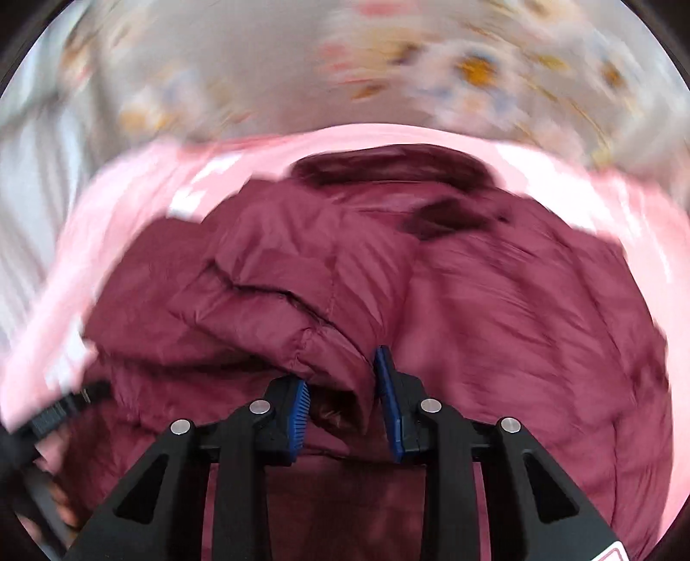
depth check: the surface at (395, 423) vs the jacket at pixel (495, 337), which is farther the jacket at pixel (495, 337)
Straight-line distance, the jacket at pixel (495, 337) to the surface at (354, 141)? 37.8 cm
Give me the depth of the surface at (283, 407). 8.1 cm
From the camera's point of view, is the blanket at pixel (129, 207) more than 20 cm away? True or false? true
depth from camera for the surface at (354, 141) 39.3 cm
